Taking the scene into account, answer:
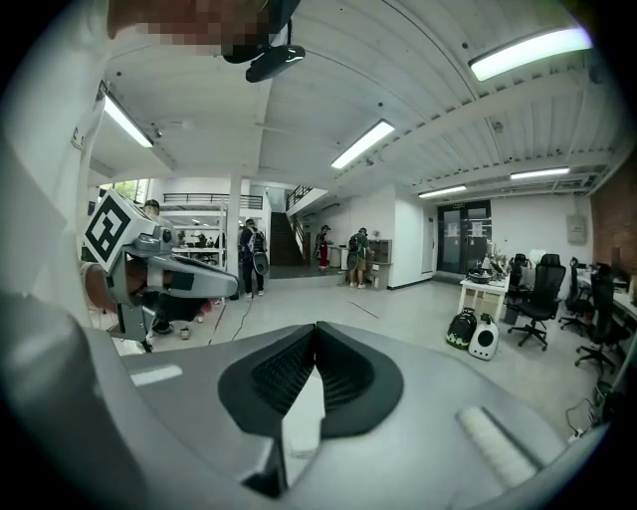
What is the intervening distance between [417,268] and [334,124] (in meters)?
4.006

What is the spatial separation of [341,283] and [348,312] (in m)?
1.634

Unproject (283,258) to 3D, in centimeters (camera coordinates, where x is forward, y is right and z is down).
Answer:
(545.4, -125.9, 27.4)

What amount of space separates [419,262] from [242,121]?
4.982 metres

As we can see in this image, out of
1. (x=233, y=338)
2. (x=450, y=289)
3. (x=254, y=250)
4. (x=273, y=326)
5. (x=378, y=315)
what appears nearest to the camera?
(x=233, y=338)

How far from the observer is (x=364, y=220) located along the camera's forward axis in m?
4.263

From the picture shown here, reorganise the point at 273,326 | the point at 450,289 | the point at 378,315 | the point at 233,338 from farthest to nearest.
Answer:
the point at 450,289 > the point at 378,315 > the point at 273,326 > the point at 233,338

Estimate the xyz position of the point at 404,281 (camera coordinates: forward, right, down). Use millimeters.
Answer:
(3595, 2292, 799)

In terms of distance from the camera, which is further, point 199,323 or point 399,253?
point 399,253

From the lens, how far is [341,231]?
5.159m

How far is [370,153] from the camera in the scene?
2.329 meters

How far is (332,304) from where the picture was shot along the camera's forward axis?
2.701m

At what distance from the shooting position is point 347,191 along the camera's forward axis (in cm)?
402.7

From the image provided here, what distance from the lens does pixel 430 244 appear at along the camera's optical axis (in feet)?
13.121

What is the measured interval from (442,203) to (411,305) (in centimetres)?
352.8

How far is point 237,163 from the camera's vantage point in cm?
261.8

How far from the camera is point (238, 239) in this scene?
2.857 m

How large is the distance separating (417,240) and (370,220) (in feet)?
4.720

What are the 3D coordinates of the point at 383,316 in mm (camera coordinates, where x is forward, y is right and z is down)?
(2193, 1065, 1048)

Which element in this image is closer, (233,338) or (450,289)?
(233,338)

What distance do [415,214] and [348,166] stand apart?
7.601ft

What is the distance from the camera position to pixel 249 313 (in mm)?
2185

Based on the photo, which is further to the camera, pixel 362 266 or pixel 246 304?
pixel 362 266
